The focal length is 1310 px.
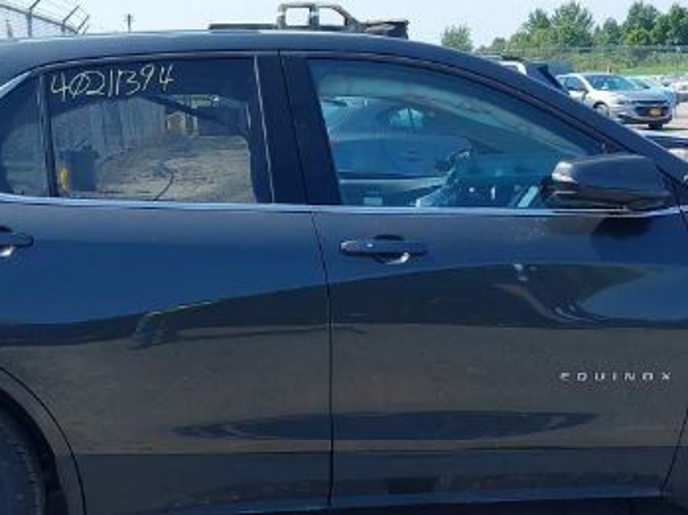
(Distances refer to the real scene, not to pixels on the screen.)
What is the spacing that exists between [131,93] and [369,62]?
783 mm

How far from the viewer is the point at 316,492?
4.17 m

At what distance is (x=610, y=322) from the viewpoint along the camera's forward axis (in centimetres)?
419

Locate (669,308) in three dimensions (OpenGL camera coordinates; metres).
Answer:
(1.04, -0.17, -4.21)

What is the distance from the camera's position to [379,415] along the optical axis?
4.12 m

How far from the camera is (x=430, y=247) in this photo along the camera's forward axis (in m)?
4.12

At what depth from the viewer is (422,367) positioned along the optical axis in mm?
4110

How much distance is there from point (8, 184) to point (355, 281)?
112 cm

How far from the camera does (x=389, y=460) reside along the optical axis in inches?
163

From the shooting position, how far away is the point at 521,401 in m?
4.18

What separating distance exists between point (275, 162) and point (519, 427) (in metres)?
1.16

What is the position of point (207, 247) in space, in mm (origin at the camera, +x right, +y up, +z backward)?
(-420, 30, -4031)

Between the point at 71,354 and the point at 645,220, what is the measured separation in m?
1.88

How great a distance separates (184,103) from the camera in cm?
421

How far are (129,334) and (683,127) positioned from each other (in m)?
36.0

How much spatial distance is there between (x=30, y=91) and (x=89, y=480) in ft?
4.06

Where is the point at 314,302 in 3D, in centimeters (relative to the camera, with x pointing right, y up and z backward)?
(-9, -14, -403)

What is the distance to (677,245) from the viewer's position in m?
4.26
